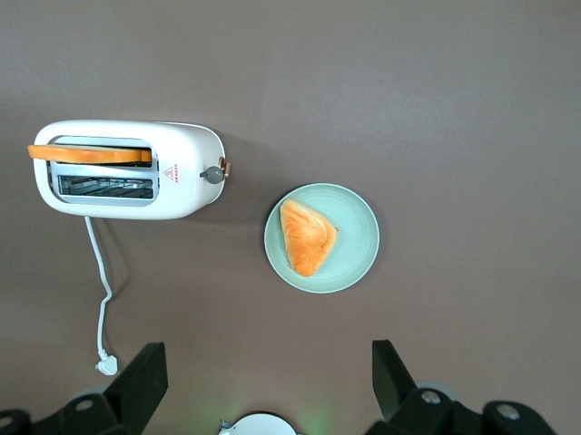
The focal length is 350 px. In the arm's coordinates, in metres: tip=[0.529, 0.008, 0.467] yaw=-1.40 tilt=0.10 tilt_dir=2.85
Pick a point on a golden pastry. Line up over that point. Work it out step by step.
Golden pastry: at (308, 236)
Where the gripper would land: (301, 191)
Error right in the picture ~ 0.011 m
Error up in the picture ~ -0.070 m
Picture right, in the arm's axes = (cos(yaw), sin(yaw)) = (cos(-1.40), sin(-1.40)) = (0.170, -0.985)
Picture up, in the arm's axes = (-sin(yaw), cos(yaw)) = (0.985, 0.170)
Move = error right * picture right + error up * picture up = 0.011 * (0.170, -0.985) + (-0.070) * (0.985, 0.170) = (-0.067, -0.023) m
New position = tip + move = (0.529, 0.008) + (-0.067, -0.023) = (0.462, -0.015) m
Length of the move = sqrt((-0.067)**2 + (-0.023)**2) = 0.071 m
Lined up before the move (within 0.02 m)? 0.071 >= 0.02, so no
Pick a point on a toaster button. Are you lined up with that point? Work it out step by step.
Toaster button: at (213, 175)
Where the gripper would land: (301, 191)
Error right in the picture ~ -0.115 m
Error up in the picture ~ 0.042 m
Picture right, in the arm's axes = (cos(yaw), sin(yaw)) = (cos(-1.40), sin(-1.40)) = (0.170, -0.985)
Picture up, in the arm's axes = (-sin(yaw), cos(yaw)) = (0.985, 0.170)
Move = error right * picture right + error up * picture up = -0.115 * (0.170, -0.985) + 0.042 * (0.985, 0.170) = (0.022, 0.120) m
New position = tip + move = (0.529, 0.008) + (0.022, 0.120) = (0.551, 0.128) m
Length of the move = sqrt(0.022**2 + 0.120**2) = 0.122 m
Lined up (within 0.02 m)? 0.122 >= 0.02, so no
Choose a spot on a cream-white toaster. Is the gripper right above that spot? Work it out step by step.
Cream-white toaster: at (128, 169)
Where the gripper would land: (301, 191)
Error right in the picture ~ -0.222 m
Error up in the picture ~ 0.054 m
Picture right, in the arm's axes = (cos(yaw), sin(yaw)) = (cos(-1.40), sin(-1.40)) = (0.170, -0.985)
Picture up, in the arm's axes = (-sin(yaw), cos(yaw)) = (0.985, 0.170)
Move = error right * picture right + error up * picture up = -0.222 * (0.170, -0.985) + 0.054 * (0.985, 0.170) = (0.015, 0.228) m
New position = tip + move = (0.529, 0.008) + (0.015, 0.228) = (0.544, 0.236) m
Length of the move = sqrt(0.015**2 + 0.228**2) = 0.228 m
Lined up (within 0.02 m)? 0.228 >= 0.02, so no
